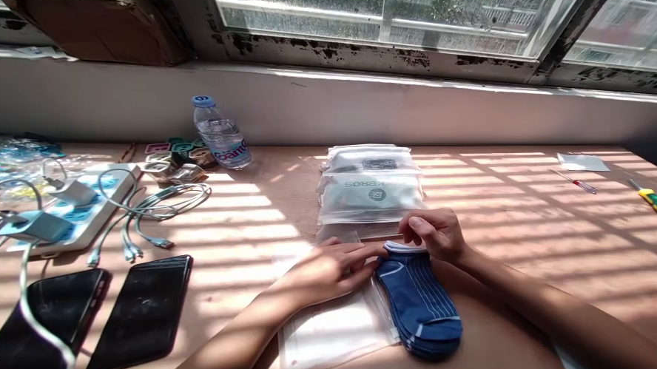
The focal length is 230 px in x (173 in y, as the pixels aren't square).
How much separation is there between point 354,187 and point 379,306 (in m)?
0.23

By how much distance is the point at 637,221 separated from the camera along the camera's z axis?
35.9cm

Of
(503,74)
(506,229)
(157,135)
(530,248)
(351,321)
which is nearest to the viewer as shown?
(351,321)

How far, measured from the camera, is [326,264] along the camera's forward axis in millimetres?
321

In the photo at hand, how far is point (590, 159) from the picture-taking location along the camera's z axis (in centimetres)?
50.9

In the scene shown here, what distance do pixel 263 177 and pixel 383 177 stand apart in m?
0.28

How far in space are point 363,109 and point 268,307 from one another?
1.669 ft

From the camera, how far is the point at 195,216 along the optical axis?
0.50 m

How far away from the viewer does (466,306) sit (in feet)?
1.00

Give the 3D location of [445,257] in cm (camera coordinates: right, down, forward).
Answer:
(15.0, 12.5, 27.6)

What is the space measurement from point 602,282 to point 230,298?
0.58 metres

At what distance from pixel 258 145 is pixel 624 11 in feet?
3.22

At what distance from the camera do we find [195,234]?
466 millimetres

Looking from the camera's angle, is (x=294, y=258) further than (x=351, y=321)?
Yes

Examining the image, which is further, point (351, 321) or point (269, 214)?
point (269, 214)

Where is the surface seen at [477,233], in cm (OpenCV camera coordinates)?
(27.8, 12.3, 38.8)

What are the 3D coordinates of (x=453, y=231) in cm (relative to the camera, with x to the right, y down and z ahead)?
(16.4, 8.2, 27.8)

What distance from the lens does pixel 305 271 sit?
32.7cm

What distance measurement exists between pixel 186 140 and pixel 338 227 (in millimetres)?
462

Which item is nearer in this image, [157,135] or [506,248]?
[506,248]

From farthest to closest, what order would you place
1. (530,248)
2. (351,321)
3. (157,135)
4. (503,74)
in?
(157,135) → (503,74) → (530,248) → (351,321)

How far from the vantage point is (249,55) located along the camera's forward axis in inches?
21.32

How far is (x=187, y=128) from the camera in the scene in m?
0.61
